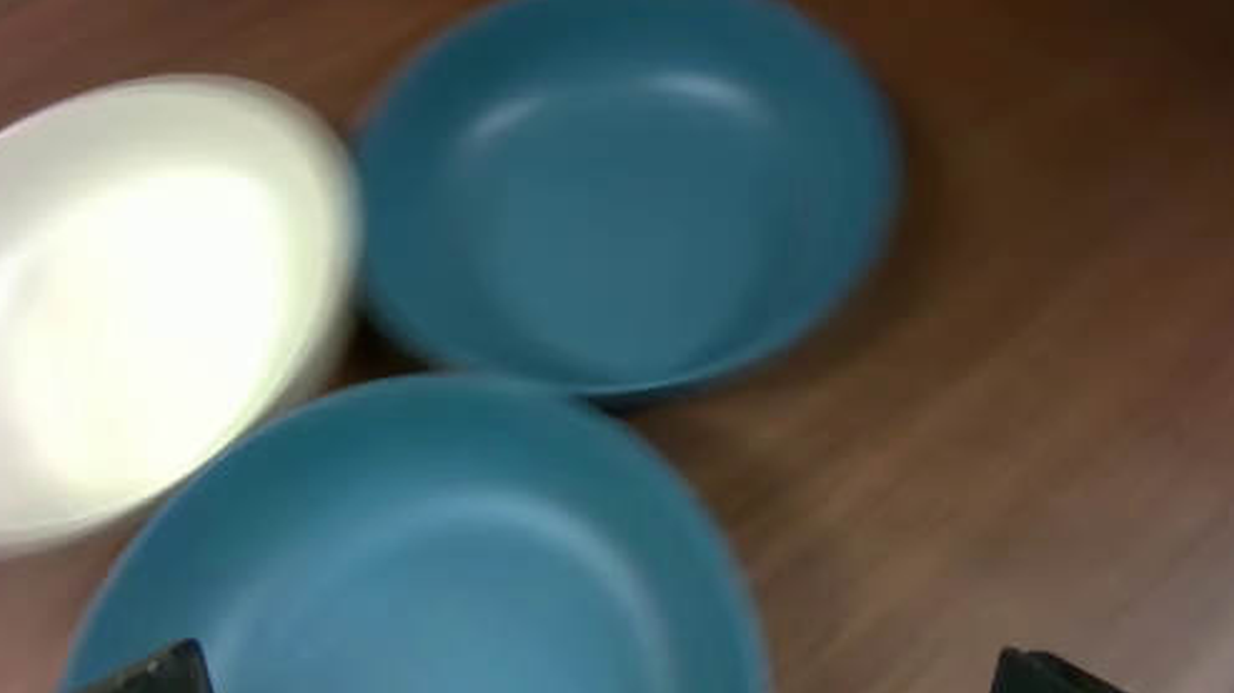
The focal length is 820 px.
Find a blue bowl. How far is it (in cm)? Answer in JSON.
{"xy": [441, 571], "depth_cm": 28.4}
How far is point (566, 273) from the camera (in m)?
0.338
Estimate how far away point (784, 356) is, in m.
0.309
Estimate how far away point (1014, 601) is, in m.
0.259
